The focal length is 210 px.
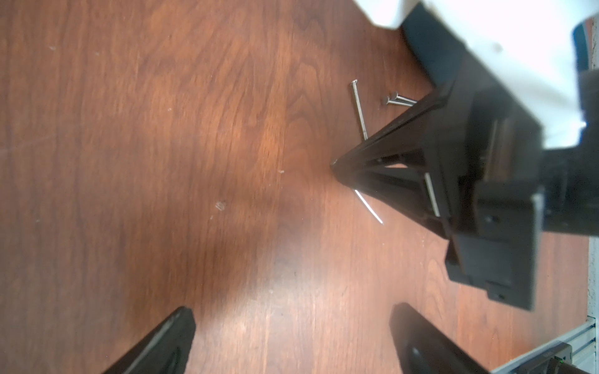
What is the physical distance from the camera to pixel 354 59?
17.0 cm

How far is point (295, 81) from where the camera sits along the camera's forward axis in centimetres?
14.6

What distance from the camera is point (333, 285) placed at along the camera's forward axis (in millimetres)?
161

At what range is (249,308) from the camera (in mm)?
131

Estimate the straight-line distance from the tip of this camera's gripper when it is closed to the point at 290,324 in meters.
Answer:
0.062

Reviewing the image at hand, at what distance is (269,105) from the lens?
13.8 centimetres

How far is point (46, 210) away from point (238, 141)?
9.0 centimetres

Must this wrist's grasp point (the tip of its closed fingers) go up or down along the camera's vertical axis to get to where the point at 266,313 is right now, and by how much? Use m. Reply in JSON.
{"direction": "down", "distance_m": 0.025}

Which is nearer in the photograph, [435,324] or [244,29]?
[244,29]

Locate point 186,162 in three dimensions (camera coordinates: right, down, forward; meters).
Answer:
(-0.061, -0.014, 0.116)

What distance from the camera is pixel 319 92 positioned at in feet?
0.511

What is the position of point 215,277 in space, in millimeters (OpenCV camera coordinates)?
(-47, 48, 122)

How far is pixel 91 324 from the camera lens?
98 millimetres

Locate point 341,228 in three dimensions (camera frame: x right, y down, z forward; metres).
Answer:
(0.036, 0.029, 0.165)

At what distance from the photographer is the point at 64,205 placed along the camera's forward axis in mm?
94

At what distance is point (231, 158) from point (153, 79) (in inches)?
2.12

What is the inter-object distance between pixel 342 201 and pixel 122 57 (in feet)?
0.504

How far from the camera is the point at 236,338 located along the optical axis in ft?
0.419

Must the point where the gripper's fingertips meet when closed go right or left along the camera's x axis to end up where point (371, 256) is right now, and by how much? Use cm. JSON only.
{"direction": "right", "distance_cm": 6.4}

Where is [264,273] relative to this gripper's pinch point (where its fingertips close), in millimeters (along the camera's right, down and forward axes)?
(-21, 1, 40)

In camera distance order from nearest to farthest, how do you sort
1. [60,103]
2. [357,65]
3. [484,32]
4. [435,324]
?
[484,32] < [60,103] < [357,65] < [435,324]

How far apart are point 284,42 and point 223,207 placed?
0.112m

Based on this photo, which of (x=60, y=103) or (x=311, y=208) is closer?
(x=60, y=103)

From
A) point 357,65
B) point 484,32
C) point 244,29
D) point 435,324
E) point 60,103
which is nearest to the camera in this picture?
point 484,32

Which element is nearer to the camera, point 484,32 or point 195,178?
point 484,32

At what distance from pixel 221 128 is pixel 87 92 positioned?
0.199 feet

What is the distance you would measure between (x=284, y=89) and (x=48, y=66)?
0.115m
